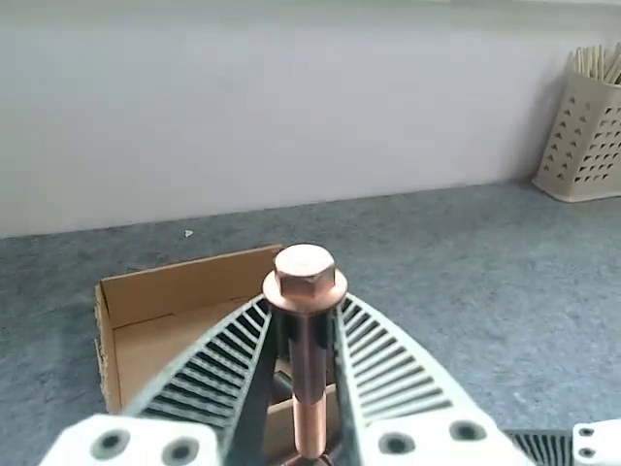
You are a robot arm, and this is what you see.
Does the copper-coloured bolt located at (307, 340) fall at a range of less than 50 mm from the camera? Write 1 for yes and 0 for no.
0
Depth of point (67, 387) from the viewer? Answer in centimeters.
From where the picture was taken, point (67, 387) is about 31.6 cm away.
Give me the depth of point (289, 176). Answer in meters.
Point (289, 176) sits 0.526 m from the camera.
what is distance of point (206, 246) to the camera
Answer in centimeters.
Point (206, 246) appears at a camera distance of 46.4 cm.
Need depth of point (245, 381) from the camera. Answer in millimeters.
The estimated depth of point (245, 381) from the camera is 94 mm.
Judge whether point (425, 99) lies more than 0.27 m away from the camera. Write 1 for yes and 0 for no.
1
